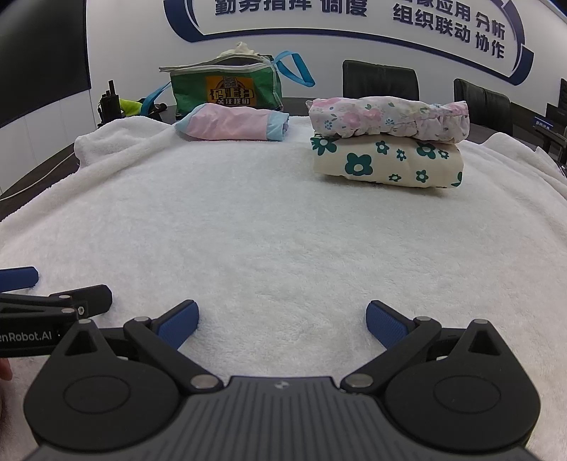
Estimate how far the white towel at pixel (276,231) lies from the folded pink floral garment at pixel (390,115) in the physical scene. No need to be exact. Write numbers in words. One hundred sixty-one millimetres
What's the distance from my viewpoint to pixel (200,251)? No need to be exact. Write numbers in words. One hundred ninety-nine millimetres
What's the straight distance from pixel (426,408) over to the green bag at pixel (227,89)? No need to be exact. Write numbers in words. Six hundred sixty-seven millimetres
Any idea how far pixel (278,289) is from pixel (260,186)? No need to be exact. Write numbers in words. One hundred forty-six millimetres
Now find how far pixel (165,201) is from pixel (200,251). No need to be exact. Write numbers in words. One hundred three millimetres
Please tell me the depth of the green bag at pixel (227,89) as seen from the camera. No need to be exact. Write numbers in words. Five hundred fifty-two millimetres
What is the true 3D distance from pixel (406,42) to pixel (484,337)? No need to be exact. Write numbers in words. Two thousand seven hundred eighty-three millimetres
